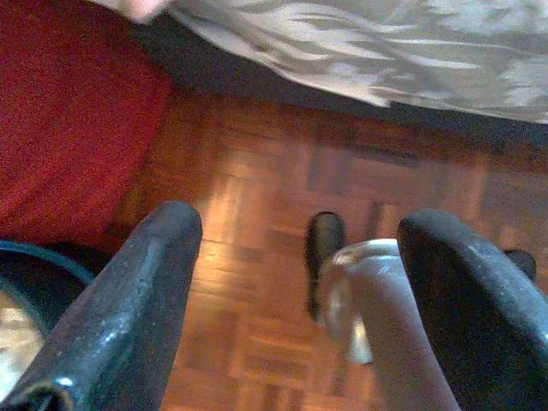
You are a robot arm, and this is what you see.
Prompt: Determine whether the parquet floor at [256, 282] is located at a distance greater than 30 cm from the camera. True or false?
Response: true

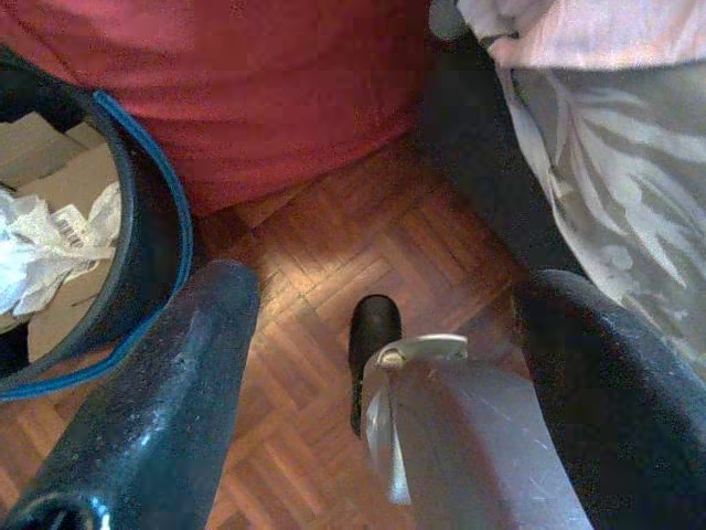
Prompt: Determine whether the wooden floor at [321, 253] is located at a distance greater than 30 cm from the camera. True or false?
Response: true

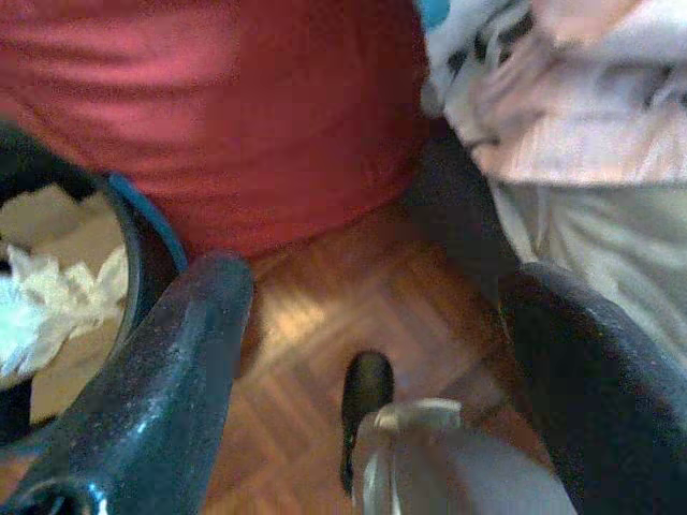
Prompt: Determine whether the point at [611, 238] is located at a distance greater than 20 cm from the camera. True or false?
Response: true

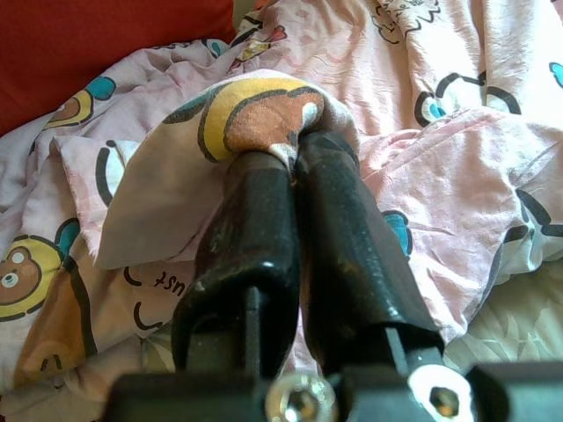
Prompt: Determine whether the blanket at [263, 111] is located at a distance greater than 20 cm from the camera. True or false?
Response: false

